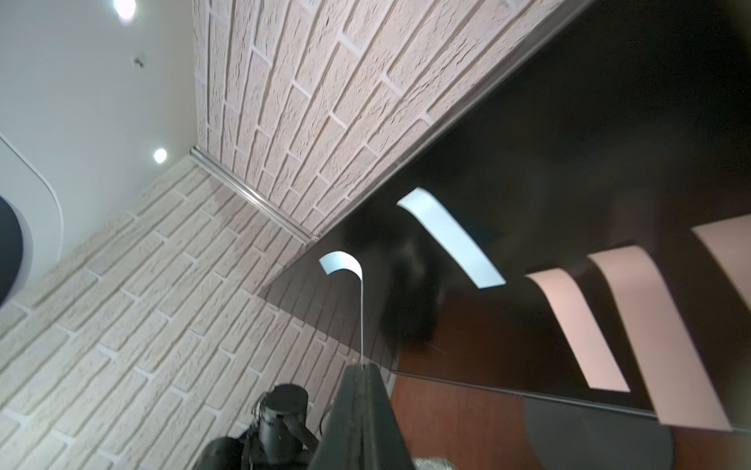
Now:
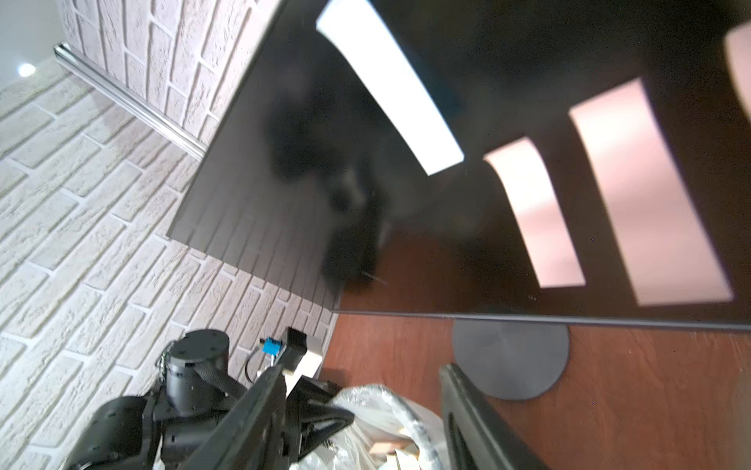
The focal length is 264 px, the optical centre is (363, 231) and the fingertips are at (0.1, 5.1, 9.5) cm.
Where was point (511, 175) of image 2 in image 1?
[551, 291]
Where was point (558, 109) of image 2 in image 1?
[582, 250]
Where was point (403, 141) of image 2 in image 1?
[454, 260]
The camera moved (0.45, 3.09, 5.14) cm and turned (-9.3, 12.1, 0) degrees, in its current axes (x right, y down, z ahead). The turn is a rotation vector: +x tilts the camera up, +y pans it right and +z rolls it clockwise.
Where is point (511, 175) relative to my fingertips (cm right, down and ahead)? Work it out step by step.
Match in image 1: (551, 291)
Lens distortion: small, but non-square pixels can throw off triangulation
Depth by eye ≈ 13.8 cm
Right of the camera ≈ 7.7 cm
Down from the camera ≈ -2.7 cm
From the fingertips = (right, down, depth) − fingertips = (7.7, -2.7, 13.8) − (0.1, 5.1, 9.5) = (7.6, -7.8, 4.3) cm
Between the fingers? no
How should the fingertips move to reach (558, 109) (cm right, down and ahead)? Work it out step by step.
Match in image 1: (582, 250)
Lens distortion: small, but non-square pixels can throw off triangulation
Depth by eye ≈ 10.4 cm
Right of the camera ≈ 7.7 cm
Down from the camera ≈ -4.5 cm
From the fingertips = (right, down, depth) − fingertips = (7.7, -4.5, 10.4) − (0.1, 5.1, 9.5) = (7.6, -9.6, 0.9) cm
Between the fingers? no
